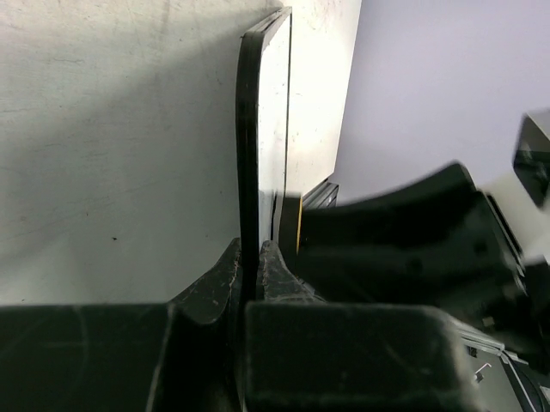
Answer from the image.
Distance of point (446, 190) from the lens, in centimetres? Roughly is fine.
21 centimetres
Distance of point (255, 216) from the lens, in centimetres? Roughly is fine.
11 centimetres
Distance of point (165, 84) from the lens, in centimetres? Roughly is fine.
19 centimetres
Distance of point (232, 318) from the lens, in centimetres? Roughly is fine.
9 centimetres
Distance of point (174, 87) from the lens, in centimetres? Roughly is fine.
20 centimetres
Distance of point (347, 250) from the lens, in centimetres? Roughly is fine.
20 centimetres
